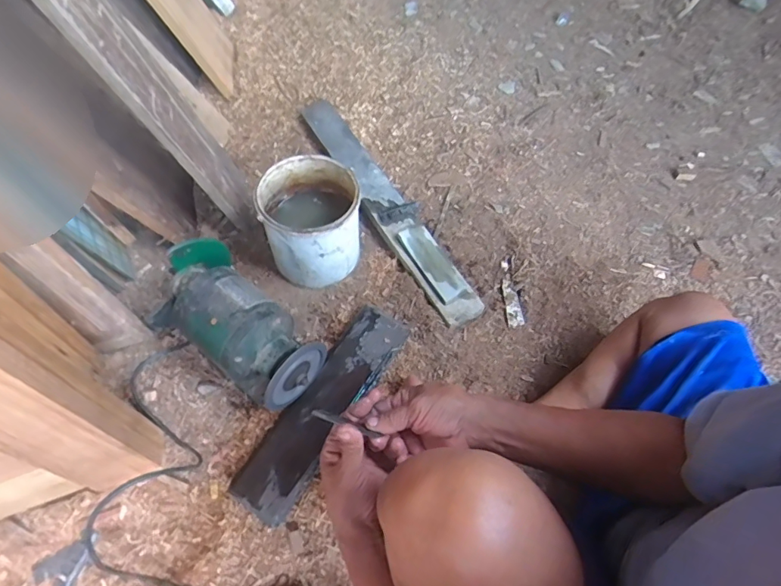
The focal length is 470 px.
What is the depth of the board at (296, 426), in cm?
78.2
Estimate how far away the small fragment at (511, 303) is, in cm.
89.9
